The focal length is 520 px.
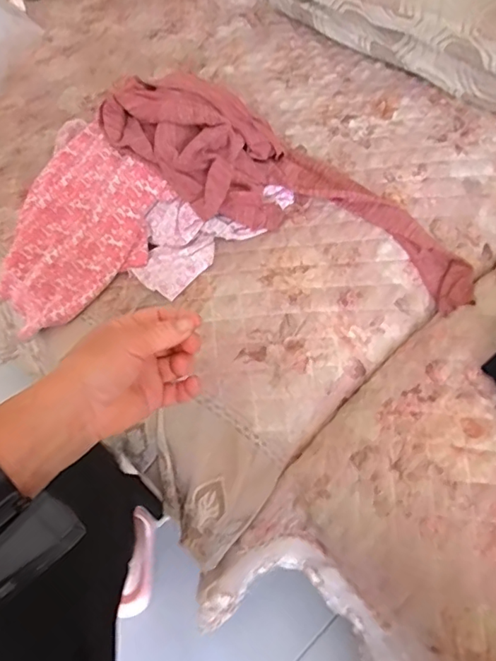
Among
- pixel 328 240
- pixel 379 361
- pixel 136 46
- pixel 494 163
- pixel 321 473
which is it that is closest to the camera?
pixel 321 473

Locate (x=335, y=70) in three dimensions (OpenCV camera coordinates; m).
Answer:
(0.155, -0.456, 0.913)

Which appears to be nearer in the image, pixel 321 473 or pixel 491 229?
pixel 321 473

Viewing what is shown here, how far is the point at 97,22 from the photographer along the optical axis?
1.058 metres

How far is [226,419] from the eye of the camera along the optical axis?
1.799ft

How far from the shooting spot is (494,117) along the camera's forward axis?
2.654 ft

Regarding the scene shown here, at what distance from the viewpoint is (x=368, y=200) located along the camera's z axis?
2.243ft

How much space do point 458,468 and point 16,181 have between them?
2.297 feet

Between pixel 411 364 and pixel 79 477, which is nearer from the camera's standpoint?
pixel 411 364

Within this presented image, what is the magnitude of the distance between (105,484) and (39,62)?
0.769 metres

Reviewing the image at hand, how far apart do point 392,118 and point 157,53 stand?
0.462 m

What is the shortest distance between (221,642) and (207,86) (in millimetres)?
833

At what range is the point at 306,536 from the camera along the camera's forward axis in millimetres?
602

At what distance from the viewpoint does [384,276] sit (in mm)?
640

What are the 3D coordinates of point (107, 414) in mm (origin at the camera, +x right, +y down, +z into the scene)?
(-98, 59, 362)

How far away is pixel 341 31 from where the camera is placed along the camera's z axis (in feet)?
3.088

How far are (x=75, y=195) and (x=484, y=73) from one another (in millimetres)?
636

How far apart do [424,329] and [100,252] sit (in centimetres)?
40.0

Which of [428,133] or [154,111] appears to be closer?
[154,111]

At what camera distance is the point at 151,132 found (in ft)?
2.135

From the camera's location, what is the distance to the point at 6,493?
1.034ft

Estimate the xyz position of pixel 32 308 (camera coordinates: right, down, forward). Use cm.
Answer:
(-26.1, -2.6, 62.9)

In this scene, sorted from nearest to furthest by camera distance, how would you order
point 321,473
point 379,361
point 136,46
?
point 321,473 → point 379,361 → point 136,46
